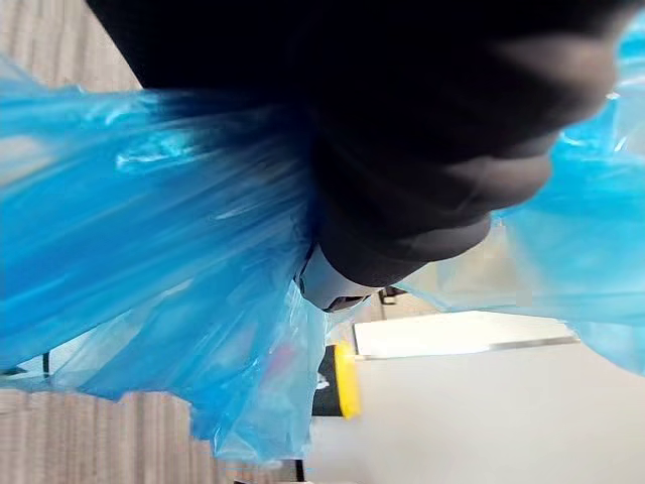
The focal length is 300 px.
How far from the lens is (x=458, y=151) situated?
0.203 ft

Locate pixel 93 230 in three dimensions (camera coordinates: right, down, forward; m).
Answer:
(-0.065, -0.006, 0.084)

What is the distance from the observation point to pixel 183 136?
0.084 metres

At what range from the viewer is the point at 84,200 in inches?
3.21

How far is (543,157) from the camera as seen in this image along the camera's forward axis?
62mm

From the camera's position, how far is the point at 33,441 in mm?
571

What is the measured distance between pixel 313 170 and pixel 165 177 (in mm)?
42

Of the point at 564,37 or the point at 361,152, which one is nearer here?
the point at 564,37

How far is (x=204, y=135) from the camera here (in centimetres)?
8.6

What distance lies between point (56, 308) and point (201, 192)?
6.1cm

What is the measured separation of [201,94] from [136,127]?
1.9 centimetres

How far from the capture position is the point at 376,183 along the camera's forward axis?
0.250 feet

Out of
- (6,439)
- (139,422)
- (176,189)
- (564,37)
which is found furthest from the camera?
(139,422)

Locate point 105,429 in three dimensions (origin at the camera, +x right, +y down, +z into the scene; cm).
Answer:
(-51.9, 40.8, 70.9)

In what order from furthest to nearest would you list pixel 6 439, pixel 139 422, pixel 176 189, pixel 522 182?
pixel 139 422
pixel 6 439
pixel 176 189
pixel 522 182

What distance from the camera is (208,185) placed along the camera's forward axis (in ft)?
0.305

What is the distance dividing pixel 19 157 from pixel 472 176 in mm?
107

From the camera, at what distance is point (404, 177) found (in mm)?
71

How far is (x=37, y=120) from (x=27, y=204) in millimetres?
21

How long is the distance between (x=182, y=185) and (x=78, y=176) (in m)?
0.025

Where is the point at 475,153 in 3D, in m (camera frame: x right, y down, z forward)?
(0.029, -0.020, 0.061)

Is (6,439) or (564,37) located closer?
(564,37)

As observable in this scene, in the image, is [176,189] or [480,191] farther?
[176,189]
